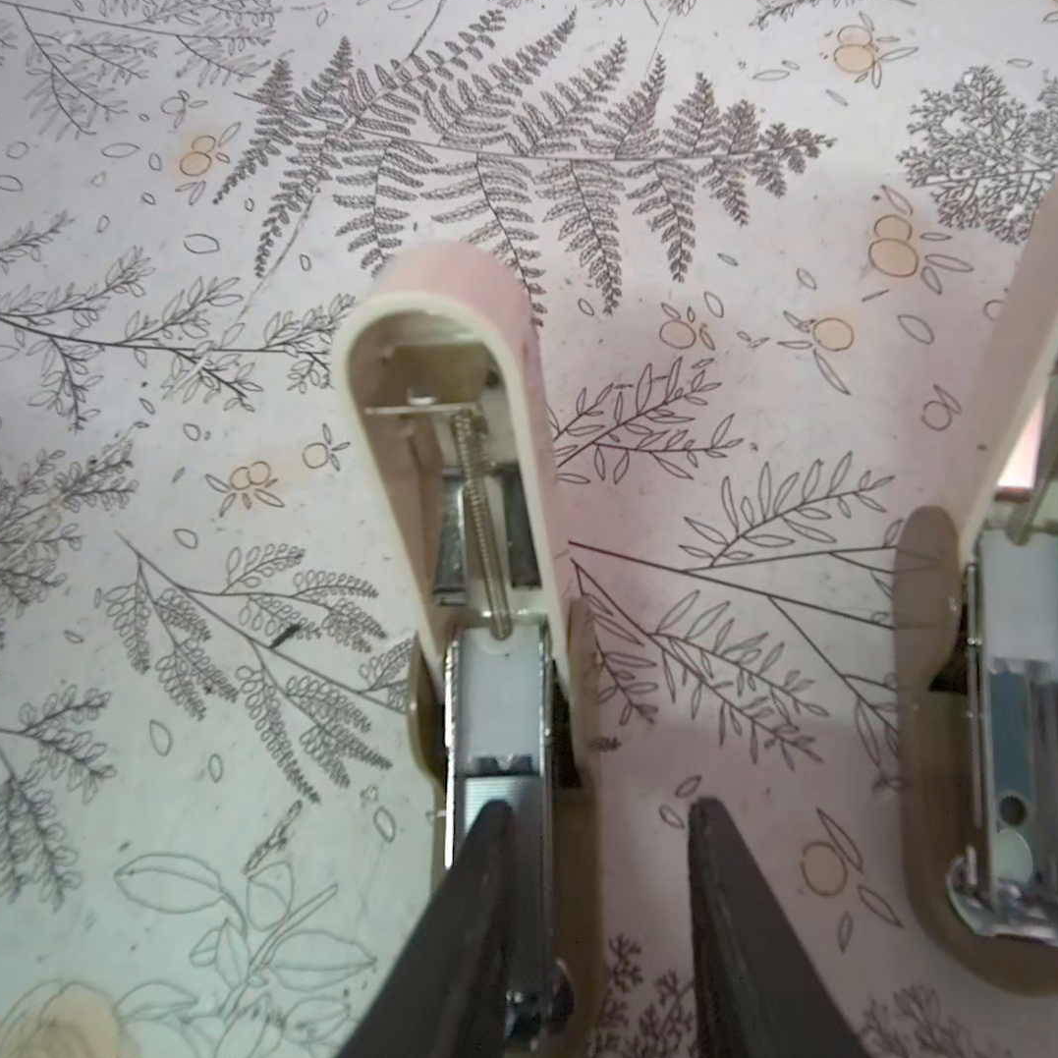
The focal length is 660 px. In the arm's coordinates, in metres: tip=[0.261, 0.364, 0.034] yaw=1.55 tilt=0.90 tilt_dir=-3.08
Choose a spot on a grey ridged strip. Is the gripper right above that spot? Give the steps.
Grey ridged strip: pixel (488, 788)
Where the gripper would land: (608, 832)
Gap right in the image ≈ -0.016 m
Gap up in the image ≈ 0.006 m
Image right, in the arm's axes = (cos(yaw), sin(yaw)) = (cos(1.55), sin(1.55)) = (0.021, 1.000)
Image up, in the arm's axes = (-sin(yaw), cos(yaw)) = (-1.000, 0.021)
Move = gap right × image right + gap up × image up = -0.016 × (0.021, 1.000) + 0.006 × (-1.000, 0.021) = (-0.006, -0.016) m
Target = tip + move = (0.261, 0.364) + (-0.006, -0.016) = (0.255, 0.348) m
Distance to move = √((-0.006)² + (-0.016)²) = 0.017 m
Lined up (within 0.02 m)? 0.017 < 0.02, so yes
